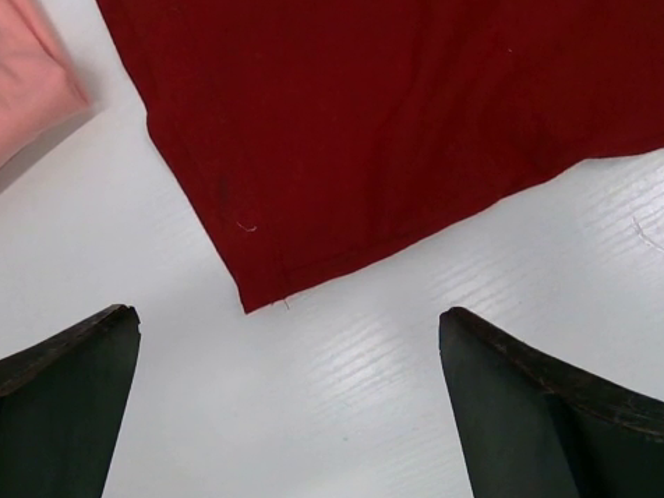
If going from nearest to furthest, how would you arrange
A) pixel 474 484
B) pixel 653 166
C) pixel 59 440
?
pixel 59 440
pixel 474 484
pixel 653 166

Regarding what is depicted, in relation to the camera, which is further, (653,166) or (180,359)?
(180,359)

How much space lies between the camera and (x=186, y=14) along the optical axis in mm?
246

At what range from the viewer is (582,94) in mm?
233

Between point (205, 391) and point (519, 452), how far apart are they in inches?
8.53

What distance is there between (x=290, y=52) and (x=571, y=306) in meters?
0.171

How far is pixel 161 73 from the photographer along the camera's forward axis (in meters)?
0.252

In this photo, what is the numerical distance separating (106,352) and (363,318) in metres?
0.157

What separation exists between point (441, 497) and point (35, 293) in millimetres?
239

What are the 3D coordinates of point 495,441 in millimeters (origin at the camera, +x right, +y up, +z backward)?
(32, -38, -108)

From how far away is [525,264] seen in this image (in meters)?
0.252

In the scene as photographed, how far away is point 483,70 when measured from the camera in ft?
0.773

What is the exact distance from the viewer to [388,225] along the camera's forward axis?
254 mm

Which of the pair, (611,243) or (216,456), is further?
(216,456)

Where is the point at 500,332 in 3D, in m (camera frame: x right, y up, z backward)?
(0.036, -0.018, -0.119)

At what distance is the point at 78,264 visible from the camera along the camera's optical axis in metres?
0.279

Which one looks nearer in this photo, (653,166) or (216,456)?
(653,166)

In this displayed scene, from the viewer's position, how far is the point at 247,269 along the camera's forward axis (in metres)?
0.268

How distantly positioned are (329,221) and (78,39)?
0.150m

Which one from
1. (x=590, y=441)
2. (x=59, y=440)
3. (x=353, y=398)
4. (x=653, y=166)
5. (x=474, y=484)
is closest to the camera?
(x=590, y=441)

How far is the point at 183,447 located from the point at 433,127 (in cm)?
21.0

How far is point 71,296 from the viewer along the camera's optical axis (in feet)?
0.929

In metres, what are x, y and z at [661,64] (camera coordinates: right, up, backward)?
(0.135, 0.075, -0.227)
